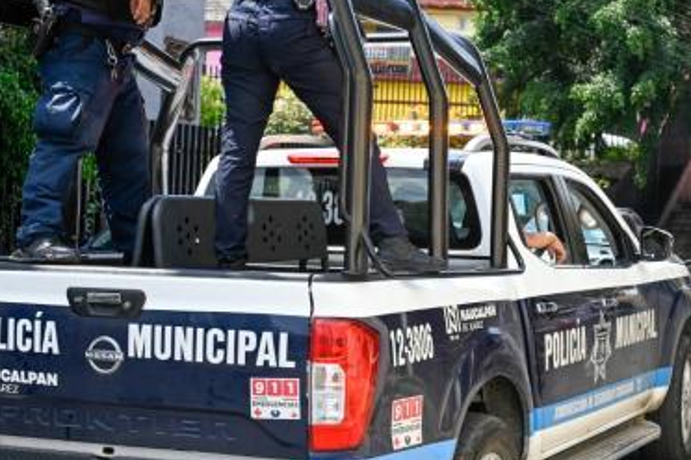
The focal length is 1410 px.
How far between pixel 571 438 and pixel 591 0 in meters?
21.7

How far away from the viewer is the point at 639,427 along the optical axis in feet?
24.8

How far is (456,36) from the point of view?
5.68 m

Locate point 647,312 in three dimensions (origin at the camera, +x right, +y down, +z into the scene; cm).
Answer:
(165, 45, 761)

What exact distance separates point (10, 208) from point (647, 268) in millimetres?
8485

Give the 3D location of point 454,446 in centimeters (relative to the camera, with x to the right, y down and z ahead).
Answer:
(40, 79, 511)

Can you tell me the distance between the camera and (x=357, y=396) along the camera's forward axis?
455 centimetres

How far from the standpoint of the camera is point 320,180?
6.97m

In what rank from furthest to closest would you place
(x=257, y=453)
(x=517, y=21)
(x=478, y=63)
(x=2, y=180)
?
(x=517, y=21) → (x=2, y=180) → (x=478, y=63) → (x=257, y=453)

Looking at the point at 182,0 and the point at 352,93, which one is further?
the point at 182,0

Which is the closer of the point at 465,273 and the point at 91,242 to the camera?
the point at 465,273

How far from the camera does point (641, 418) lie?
311 inches

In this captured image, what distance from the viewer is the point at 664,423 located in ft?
26.4

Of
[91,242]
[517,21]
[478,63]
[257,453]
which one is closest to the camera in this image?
[257,453]

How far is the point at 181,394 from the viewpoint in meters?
4.72

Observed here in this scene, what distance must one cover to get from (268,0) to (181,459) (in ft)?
6.08

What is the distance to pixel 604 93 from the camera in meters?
26.9

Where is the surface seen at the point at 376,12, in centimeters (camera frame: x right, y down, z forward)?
(11, -80, 519)

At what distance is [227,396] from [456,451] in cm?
98

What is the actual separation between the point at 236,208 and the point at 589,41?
23.3 metres

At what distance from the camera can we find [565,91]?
93.5 ft

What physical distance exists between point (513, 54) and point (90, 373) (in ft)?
80.9

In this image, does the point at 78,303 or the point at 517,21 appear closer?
the point at 78,303
